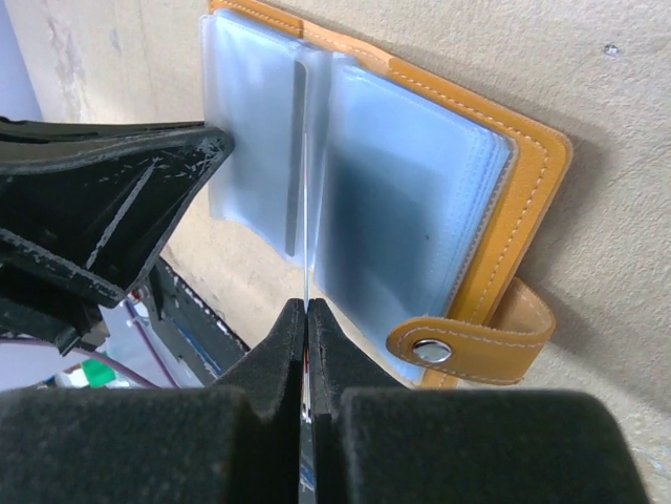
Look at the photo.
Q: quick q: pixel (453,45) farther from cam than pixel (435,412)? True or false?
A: True.
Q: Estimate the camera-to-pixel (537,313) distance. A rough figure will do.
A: 0.12 m.
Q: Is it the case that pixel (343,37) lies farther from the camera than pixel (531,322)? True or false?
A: True.
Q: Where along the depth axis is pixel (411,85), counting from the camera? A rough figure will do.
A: 0.13 m.
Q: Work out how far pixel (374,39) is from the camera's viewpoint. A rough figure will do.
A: 0.14 m.
